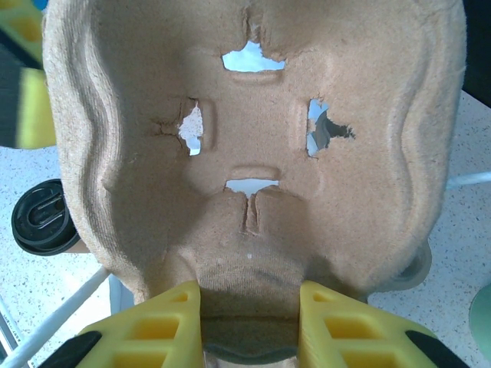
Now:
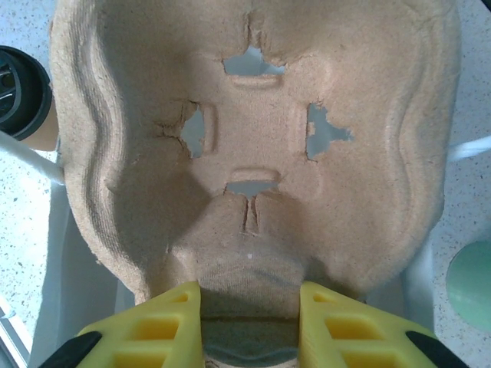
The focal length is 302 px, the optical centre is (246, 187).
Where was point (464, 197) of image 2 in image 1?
[465, 241]
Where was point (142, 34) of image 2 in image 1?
moved
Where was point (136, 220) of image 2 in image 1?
moved
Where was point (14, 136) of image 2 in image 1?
[64, 245]
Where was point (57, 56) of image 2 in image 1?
moved
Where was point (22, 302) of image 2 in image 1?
out of view
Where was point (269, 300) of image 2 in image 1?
moved
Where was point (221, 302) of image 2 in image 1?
moved
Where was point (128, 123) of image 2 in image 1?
moved
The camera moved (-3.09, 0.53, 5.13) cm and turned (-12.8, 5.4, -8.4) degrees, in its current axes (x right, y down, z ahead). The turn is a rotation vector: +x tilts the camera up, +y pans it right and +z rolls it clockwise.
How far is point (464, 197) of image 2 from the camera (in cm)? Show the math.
Same point in image 1: (465, 241)
Lens distortion: small
Without the rotation = (465, 241) rotated by (12.8, -5.4, 8.4) degrees = (415, 199)
Shift in x = 415 - 464 = -49 px
Pixels from centre = 415 - 246 = 169 px
Depth = (focal length · move right - pixels from centre · move ahead) / shift = (302 · (-3.09) - 169 · 5.13) / (-49) = (-933.18 - 866.97) / (-49) = -1800.15 / (-49) = 36.7 cm
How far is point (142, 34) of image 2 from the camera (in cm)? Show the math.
Same point in image 1: it moved, so can't triangulate
Estimated depth ≈ 8.1 cm
